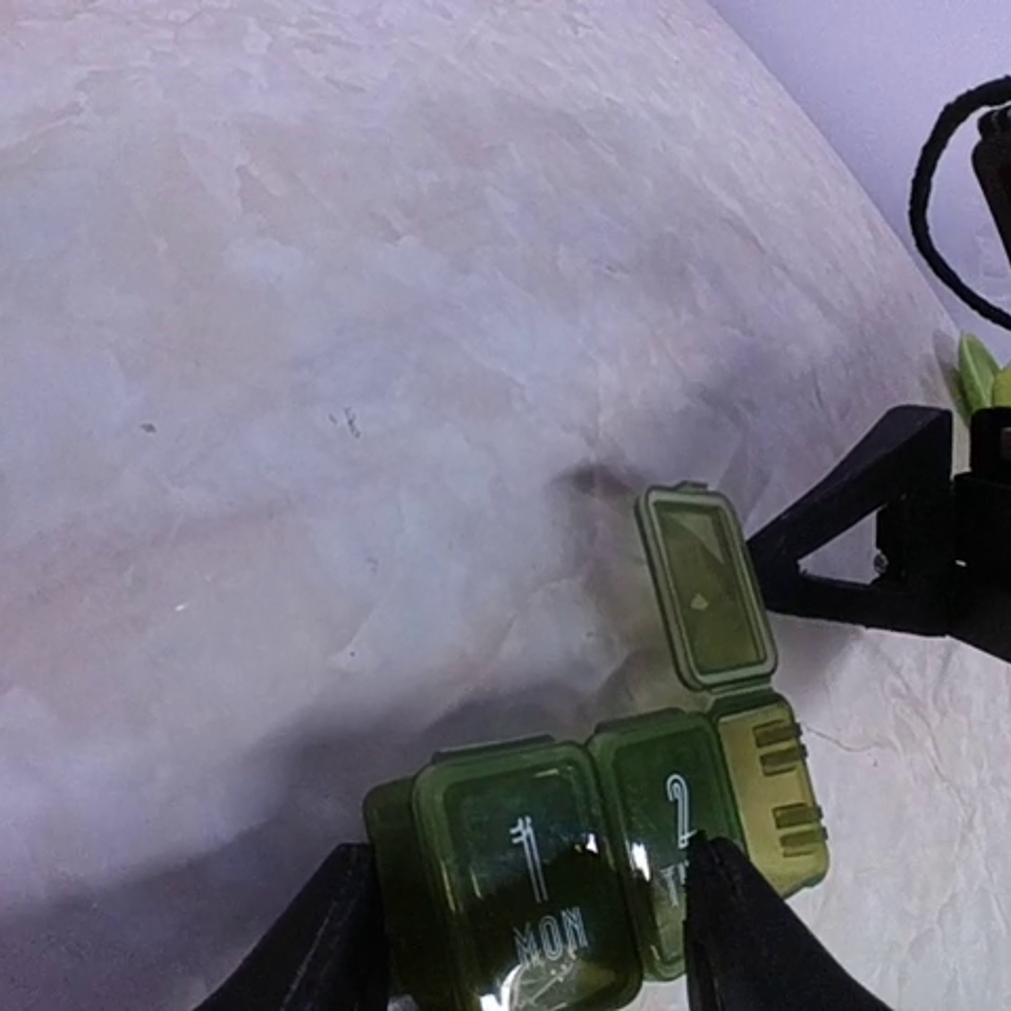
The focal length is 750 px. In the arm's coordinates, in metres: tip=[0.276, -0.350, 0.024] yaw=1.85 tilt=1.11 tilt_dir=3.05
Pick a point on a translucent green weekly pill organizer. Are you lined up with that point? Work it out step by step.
Translucent green weekly pill organizer: pixel (529, 854)
Spot straight below the gripper: (534, 874)
Error right in the picture ≈ -0.006 m
Error up in the picture ≈ 0.003 m
Picture right, in the arm's axes = (cos(yaw), sin(yaw)) = (cos(1.85), sin(1.85)) = (-0.276, 0.961)
Picture up, in the arm's axes = (-sin(yaw), cos(yaw)) = (-0.961, -0.276)
Move = error right * picture right + error up * picture up = -0.006 * (-0.276, 0.961) + 0.003 * (-0.961, -0.276) = (-0.001, -0.007) m
Target = tip + move = (0.276, -0.350) + (-0.001, -0.007) = (0.275, -0.357) m
Distance to move = sqrt((-0.001)^2 + (-0.007)^2) = 0.007 m
Lined up (within 0.02 m)? 0.007 < 0.02, so yes
